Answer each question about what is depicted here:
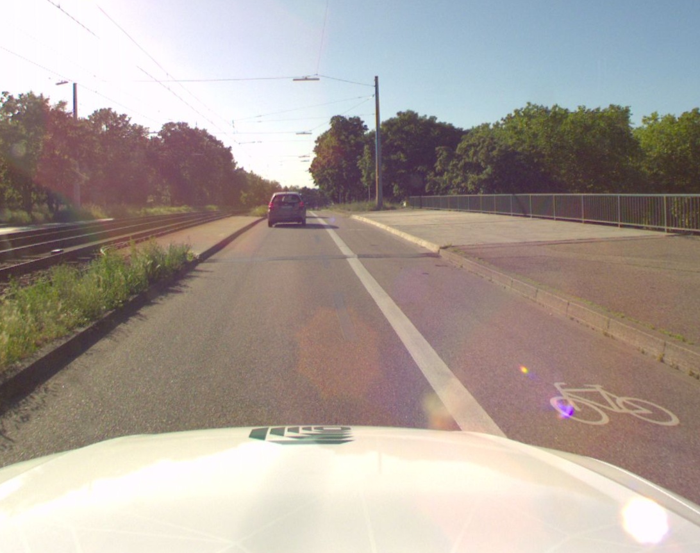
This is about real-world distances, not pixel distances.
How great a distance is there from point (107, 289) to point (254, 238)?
1206 centimetres

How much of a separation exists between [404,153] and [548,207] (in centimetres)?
3929

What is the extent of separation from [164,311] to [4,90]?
4009cm

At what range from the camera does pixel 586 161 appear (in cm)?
6075

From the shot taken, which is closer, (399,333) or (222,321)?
(399,333)

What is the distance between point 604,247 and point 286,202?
1487 centimetres

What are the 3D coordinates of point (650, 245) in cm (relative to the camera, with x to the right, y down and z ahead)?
(617, -69, 1356)

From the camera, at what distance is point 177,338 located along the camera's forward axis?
6.55m

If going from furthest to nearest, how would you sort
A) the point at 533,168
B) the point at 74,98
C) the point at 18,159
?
the point at 74,98, the point at 533,168, the point at 18,159

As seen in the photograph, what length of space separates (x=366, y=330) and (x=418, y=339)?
0.64 metres

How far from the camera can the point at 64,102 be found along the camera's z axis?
42733 millimetres

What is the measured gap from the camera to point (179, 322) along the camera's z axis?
7271 millimetres

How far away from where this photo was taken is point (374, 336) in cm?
667

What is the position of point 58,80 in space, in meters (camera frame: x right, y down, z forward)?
(-17.88, -11.76, 35.38)

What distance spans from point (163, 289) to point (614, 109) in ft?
200

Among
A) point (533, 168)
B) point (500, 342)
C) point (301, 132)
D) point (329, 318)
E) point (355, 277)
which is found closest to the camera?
point (500, 342)

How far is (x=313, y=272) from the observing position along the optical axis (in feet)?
38.1

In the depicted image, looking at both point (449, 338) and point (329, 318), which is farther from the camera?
point (329, 318)

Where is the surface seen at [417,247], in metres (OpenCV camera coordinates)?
(1.69, -0.78, 16.35)

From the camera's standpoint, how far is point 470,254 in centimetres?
1301

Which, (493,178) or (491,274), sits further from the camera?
(493,178)

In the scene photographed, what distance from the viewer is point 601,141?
191 ft

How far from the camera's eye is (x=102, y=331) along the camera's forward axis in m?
6.77
